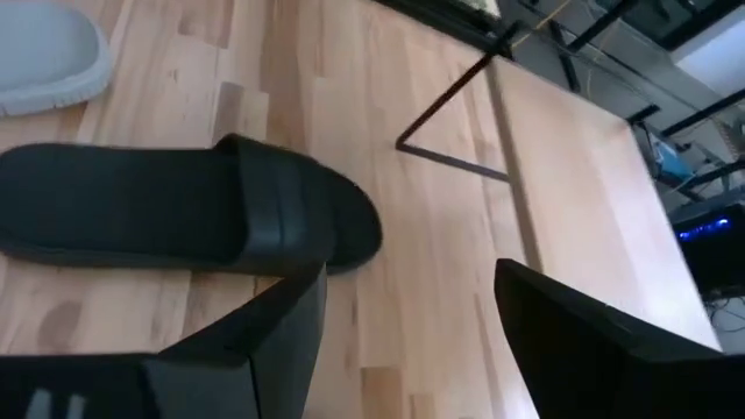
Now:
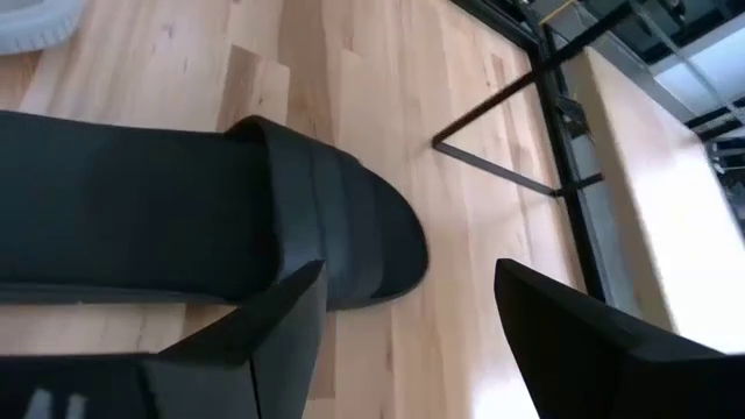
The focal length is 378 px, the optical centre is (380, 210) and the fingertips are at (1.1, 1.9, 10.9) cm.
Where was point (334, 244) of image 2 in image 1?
[290, 223]
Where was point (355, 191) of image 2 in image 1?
[311, 186]
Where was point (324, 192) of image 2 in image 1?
[282, 186]
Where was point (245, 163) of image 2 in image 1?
[223, 170]
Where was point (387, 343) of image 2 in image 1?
[352, 303]
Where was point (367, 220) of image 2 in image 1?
[320, 205]
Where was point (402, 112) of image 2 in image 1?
[367, 121]
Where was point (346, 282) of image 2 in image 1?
[300, 251]
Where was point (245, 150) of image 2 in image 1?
[223, 161]
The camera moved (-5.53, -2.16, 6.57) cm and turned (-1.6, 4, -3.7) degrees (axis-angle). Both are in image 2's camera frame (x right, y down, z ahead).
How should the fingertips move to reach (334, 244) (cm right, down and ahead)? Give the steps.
Same point in image 1: (290, 223)
Lens distortion: small
With the camera's turn undone = (290, 223) rotated by (1.6, -4, 3.7) degrees = (261, 206)
Disparity in x = 261 - 334 = -73 px
Pixels from centre = 261 - 380 = -119 px
Depth = (focal length * move right - pixels from centre * move ahead) / disparity = (378 * (-5.53) - (-119) * 6.57) / (-73) = (-2090.34 - (-781.83)) / (-73) = -1308.51 / (-73) = 17.9 cm
Right of the camera = (x - centre x) * depth / focal length = (334 - 380) * 17.9 / 378 = -2.2 cm
Down from the camera = (y - centre y) * depth / focal length = (244 - 210) * 17.9 / 378 = 1.6 cm
From the fingertips = (right, down, depth) - fingertips = (-2.2, 1.6, 17.9) - (1.1, 1.9, 10.9) = (-3.3, -0.3, 7.0) cm
Between the fingers? no
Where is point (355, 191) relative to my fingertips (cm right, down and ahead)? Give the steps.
Same point in image 1: (311, 186)
Lens distortion: small
With the camera's turn undone = (311, 186) rotated by (1.6, -4, 3.7) degrees = (285, 170)
Disparity in x = 285 - 355 = -70 px
Pixels from centre = 285 - 380 = -95 px
Depth = (focal length * move right - pixels from centre * move ahead) / disparity = (378 * (-5.53) - (-95) * 6.57) / (-70) = (-2090.34 - (-624.15)) / (-70) = -1466.19 / (-70) = 20.9 cm
Right of the camera = (x - centre x) * depth / focal length = (355 - 380) * 20.9 / 378 = -1.4 cm
Down from the camera = (y - centre y) * depth / focal length = (191 - 210) * 20.9 / 378 = -1.1 cm
From the fingertips = (right, down, depth) - fingertips = (-1.4, -1.1, 20.9) - (1.1, 1.9, 10.9) = (-2.5, -3.0, 10.0) cm
Between the fingers? no
